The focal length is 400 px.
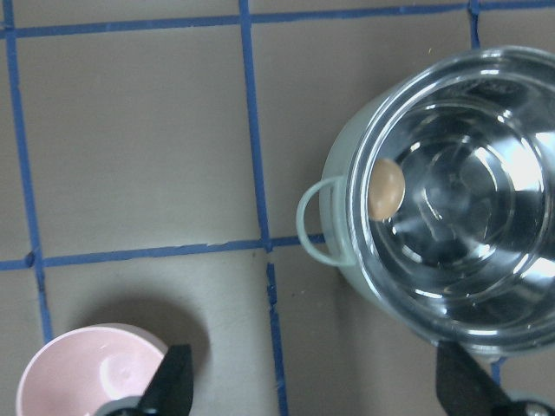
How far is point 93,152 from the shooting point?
1.371 ft

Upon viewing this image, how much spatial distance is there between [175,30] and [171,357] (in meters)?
0.37

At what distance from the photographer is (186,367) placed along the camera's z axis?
0.459ft

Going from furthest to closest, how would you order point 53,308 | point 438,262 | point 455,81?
1. point 53,308
2. point 438,262
3. point 455,81

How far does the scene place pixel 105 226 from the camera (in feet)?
1.38

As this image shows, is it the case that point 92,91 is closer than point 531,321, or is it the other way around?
point 531,321

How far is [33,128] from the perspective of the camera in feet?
1.36

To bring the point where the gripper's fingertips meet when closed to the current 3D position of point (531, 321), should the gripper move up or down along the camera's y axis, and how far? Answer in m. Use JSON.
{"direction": "down", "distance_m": 0.034}

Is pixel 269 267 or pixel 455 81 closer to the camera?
pixel 455 81

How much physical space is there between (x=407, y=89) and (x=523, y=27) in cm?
24.1

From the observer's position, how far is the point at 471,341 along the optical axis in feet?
1.04

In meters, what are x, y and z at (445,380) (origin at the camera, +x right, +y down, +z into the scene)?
(0.057, 0.059, 0.138)

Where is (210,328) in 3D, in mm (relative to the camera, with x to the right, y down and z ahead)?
(-74, 128, 431)

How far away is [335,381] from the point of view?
43.8cm

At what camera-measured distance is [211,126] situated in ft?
1.38

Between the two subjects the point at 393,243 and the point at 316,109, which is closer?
the point at 393,243

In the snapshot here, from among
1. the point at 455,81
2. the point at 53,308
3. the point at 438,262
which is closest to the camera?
the point at 455,81

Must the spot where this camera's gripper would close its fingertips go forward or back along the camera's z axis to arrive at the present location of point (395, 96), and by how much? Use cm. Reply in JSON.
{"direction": "forward", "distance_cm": 13.7}

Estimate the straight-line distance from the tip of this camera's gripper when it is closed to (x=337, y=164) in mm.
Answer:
200

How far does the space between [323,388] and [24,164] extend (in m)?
0.40

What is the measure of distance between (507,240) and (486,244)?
0.02m

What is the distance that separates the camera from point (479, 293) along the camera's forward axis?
378mm

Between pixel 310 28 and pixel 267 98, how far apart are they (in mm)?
86

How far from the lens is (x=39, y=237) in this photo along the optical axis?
419mm

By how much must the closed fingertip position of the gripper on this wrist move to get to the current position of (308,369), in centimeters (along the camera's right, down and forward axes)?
(1.8, 11.6, 27.6)

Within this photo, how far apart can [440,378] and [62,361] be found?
388 millimetres

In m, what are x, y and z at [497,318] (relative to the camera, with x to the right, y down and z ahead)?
(0.184, 0.092, 0.339)
